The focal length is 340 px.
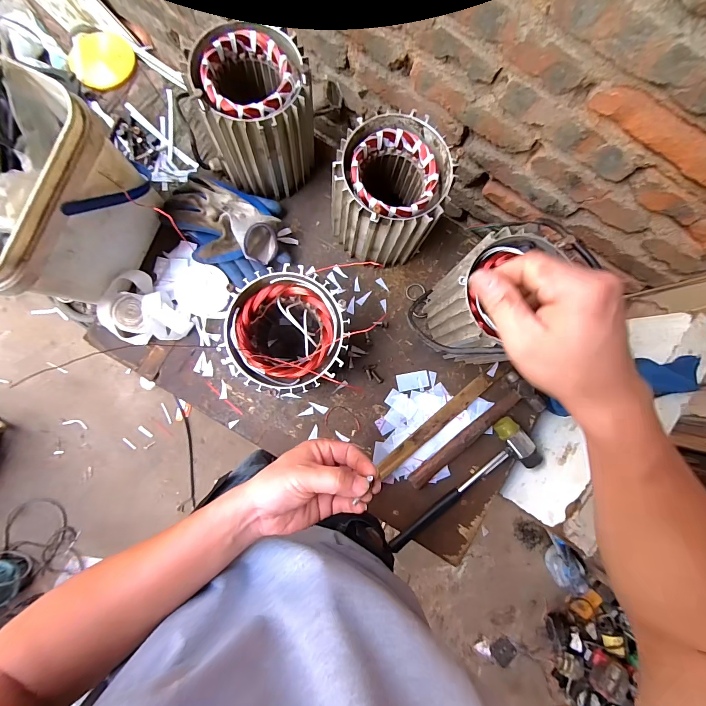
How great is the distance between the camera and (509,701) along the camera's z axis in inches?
39.47

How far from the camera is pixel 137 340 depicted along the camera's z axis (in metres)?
0.472

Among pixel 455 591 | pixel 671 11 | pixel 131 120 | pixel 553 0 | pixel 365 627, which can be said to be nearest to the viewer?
pixel 365 627

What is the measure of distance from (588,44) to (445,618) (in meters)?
1.379

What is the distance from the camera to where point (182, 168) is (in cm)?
50.2

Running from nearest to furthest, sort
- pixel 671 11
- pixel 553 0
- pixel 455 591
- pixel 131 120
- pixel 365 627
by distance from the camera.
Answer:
1. pixel 365 627
2. pixel 671 11
3. pixel 553 0
4. pixel 131 120
5. pixel 455 591

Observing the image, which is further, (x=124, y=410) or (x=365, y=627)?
(x=124, y=410)

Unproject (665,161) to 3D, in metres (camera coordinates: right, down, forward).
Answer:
(0.408, -0.250, 0.439)

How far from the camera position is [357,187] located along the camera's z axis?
388 millimetres

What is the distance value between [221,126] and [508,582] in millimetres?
1394

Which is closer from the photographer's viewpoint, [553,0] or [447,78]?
[553,0]

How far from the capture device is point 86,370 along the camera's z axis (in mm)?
1156

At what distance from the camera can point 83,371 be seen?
115.5 centimetres

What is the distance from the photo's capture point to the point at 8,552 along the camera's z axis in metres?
1.001

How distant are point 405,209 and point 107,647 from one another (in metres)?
0.484

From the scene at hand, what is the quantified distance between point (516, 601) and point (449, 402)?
3.250 feet

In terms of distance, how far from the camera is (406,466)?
1.643 feet

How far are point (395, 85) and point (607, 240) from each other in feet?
1.478

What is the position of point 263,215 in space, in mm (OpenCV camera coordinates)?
(-127, -196, 480)

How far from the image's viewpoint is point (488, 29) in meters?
0.413

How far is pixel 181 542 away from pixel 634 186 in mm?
717

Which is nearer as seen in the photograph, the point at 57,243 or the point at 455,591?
the point at 57,243

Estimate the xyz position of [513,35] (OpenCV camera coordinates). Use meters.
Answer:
(0.193, -0.380, 0.404)
